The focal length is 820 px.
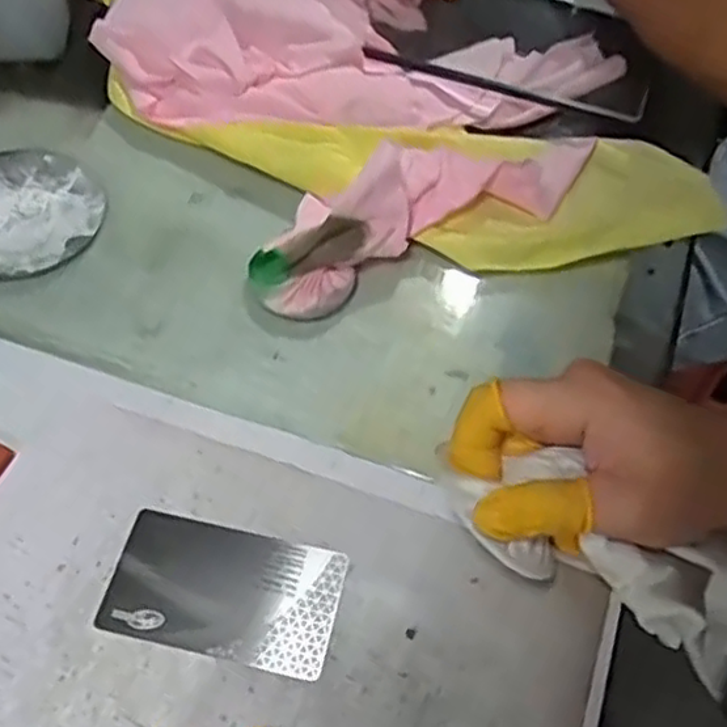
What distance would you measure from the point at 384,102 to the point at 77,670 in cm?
32.3

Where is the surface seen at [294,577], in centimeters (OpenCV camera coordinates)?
(-2.7, 8.4, 32.1)

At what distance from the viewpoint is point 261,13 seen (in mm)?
473

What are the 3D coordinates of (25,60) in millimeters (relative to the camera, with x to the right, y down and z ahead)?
(-192, -172, 481)

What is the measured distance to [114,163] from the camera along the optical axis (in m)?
0.450

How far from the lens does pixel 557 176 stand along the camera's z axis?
0.430 metres

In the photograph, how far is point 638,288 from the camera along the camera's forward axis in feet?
2.129

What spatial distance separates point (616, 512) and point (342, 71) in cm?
29.9

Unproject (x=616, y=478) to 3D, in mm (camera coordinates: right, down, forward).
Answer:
(87, 40, 278)

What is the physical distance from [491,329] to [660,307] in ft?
1.021

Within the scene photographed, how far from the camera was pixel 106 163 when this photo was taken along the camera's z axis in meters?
0.450

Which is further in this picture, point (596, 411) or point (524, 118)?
point (524, 118)

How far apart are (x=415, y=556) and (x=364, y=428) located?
0.064 metres

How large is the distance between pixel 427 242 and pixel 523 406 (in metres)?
0.149

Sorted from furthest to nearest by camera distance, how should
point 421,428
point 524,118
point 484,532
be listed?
1. point 524,118
2. point 421,428
3. point 484,532

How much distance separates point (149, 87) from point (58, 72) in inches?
2.45

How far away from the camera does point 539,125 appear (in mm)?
471

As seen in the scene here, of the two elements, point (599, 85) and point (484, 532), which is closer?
point (484, 532)

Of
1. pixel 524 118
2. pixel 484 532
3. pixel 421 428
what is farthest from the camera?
pixel 524 118

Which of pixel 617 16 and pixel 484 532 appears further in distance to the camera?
pixel 617 16

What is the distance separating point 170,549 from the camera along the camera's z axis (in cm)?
32.7

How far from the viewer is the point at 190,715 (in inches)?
11.50

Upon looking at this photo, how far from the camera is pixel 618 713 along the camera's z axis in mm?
449
